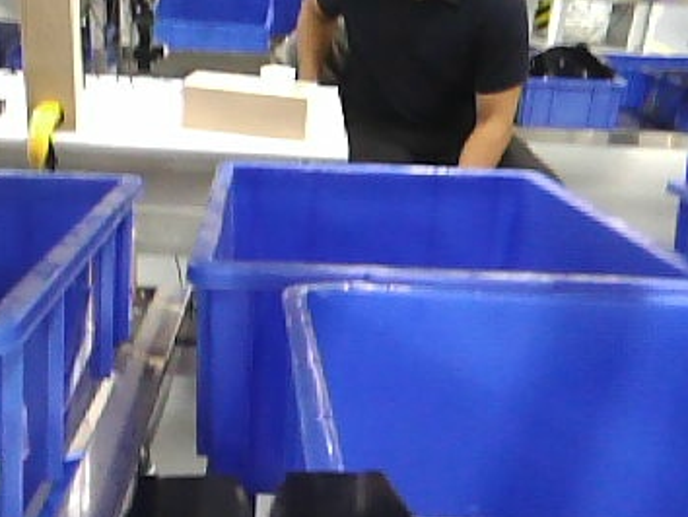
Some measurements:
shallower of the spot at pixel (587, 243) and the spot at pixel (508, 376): spot at pixel (508, 376)
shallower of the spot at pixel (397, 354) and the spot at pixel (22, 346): spot at pixel (22, 346)
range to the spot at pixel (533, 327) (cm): 61.1
